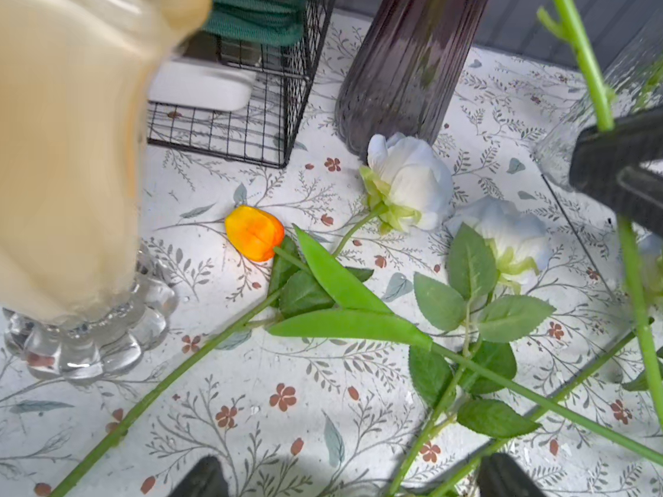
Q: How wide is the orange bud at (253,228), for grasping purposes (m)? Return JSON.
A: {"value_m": 0.043}
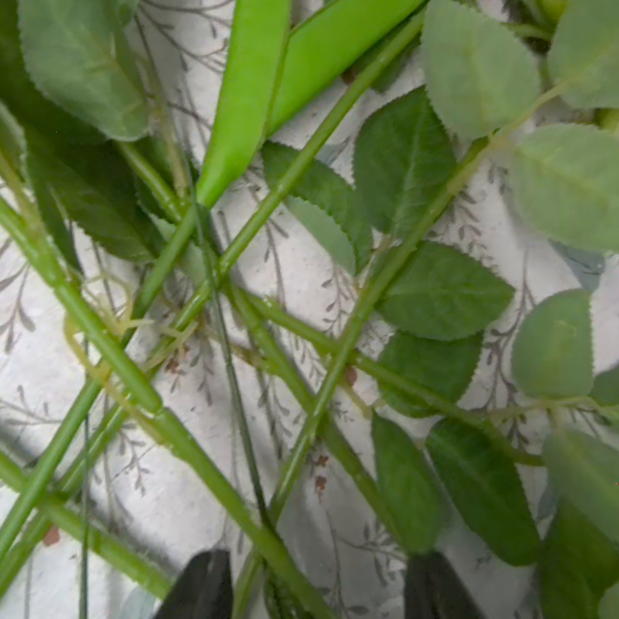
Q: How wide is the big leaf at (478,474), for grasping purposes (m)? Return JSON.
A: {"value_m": 0.024}
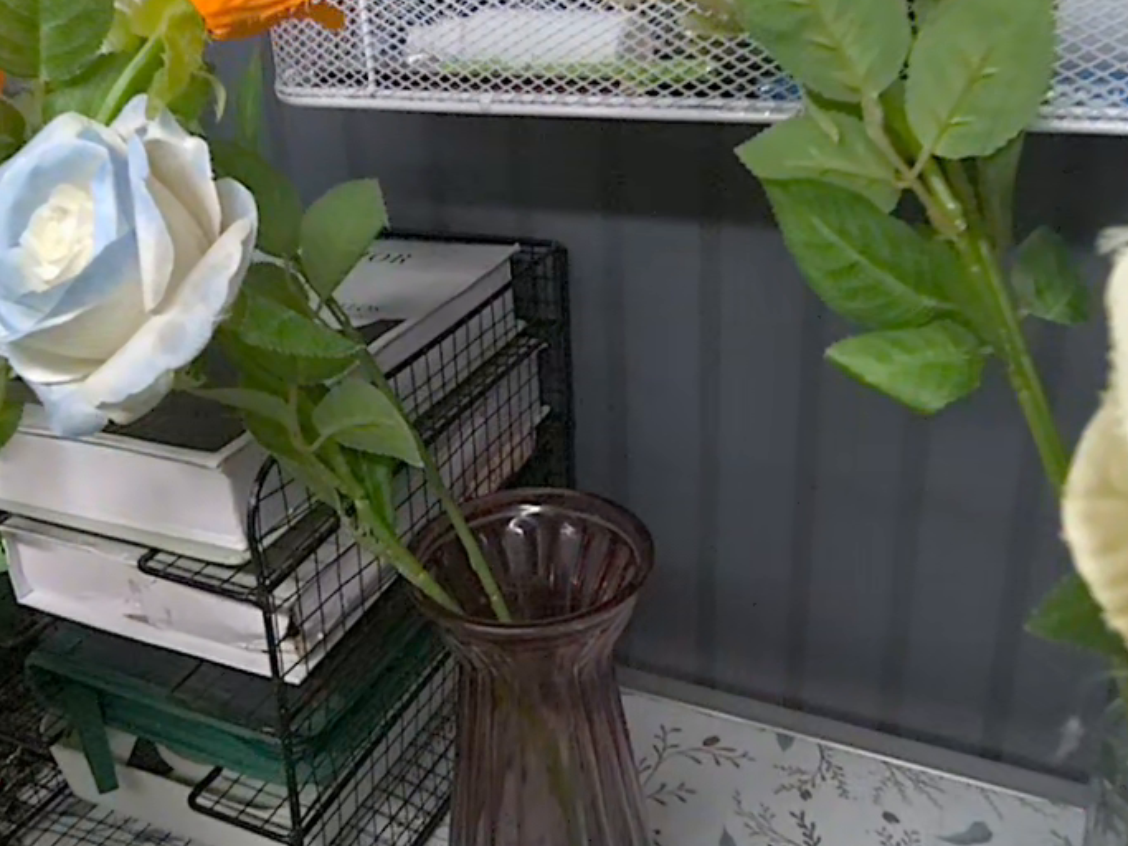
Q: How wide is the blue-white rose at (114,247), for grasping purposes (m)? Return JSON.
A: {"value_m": 0.073}
